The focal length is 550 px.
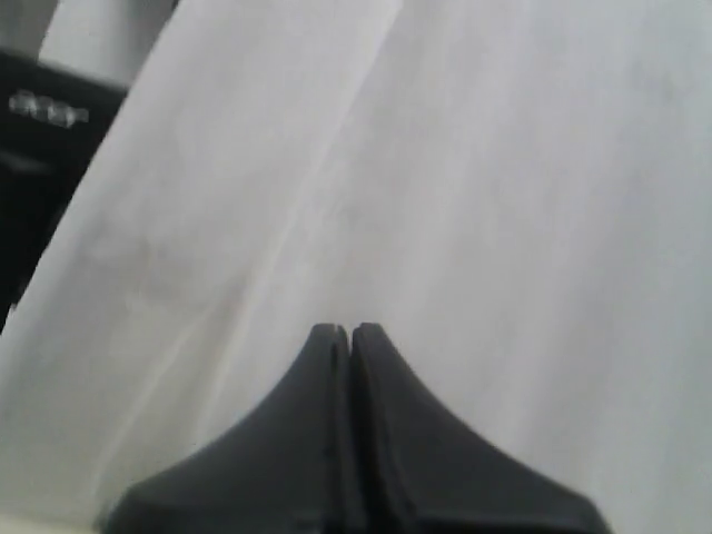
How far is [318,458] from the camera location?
6.4 cm

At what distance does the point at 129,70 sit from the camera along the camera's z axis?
2.665 feet

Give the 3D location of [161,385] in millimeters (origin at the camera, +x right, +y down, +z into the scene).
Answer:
(-218, 163, 626)

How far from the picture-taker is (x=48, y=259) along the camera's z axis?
0.584m

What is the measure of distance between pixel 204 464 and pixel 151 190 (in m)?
0.596

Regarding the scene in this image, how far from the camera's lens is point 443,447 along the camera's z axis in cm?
6.9

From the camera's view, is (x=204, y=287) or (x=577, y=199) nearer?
(x=204, y=287)

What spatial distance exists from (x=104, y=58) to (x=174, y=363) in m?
0.470

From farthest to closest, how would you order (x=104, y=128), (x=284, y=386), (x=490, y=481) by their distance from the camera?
(x=104, y=128), (x=284, y=386), (x=490, y=481)

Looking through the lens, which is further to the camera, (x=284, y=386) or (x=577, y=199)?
(x=577, y=199)

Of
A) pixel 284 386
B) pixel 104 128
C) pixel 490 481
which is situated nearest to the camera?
pixel 490 481

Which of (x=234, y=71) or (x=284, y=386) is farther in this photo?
(x=234, y=71)

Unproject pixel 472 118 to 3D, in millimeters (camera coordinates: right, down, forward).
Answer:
(151, -158, 701)

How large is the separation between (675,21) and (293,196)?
1.814ft

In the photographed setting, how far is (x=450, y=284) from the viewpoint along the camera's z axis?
0.691m

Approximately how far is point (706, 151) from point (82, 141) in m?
0.832

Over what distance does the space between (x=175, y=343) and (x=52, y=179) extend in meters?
0.280

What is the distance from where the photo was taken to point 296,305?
645 millimetres

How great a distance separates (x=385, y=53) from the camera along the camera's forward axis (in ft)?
2.171

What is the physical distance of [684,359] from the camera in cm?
77.6

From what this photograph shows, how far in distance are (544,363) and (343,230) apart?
1.072 ft

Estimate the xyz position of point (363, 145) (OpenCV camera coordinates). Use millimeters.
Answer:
(11, -118, 663)

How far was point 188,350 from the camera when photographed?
2.056 feet
